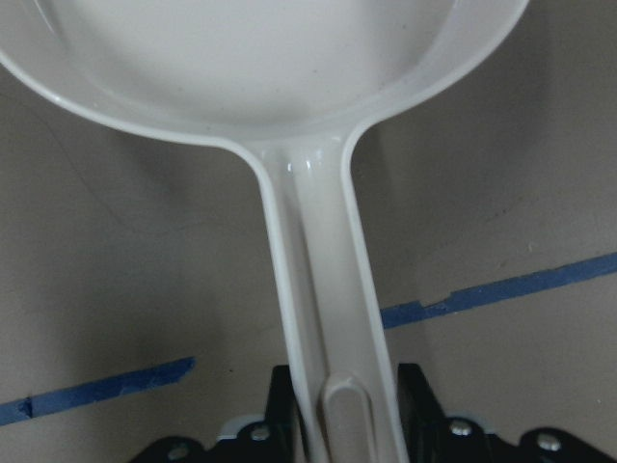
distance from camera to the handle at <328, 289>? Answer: approximately 15 centimeters
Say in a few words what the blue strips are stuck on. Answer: the grey-brown surface
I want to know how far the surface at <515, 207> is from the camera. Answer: approximately 22 centimeters
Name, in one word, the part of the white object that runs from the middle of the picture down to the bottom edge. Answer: handle
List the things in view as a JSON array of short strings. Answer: ["white pan-shaped object with a handle", "blue tape", "black gripper fingers", "grey-brown surface"]
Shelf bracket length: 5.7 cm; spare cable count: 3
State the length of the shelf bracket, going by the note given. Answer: 5.7 cm
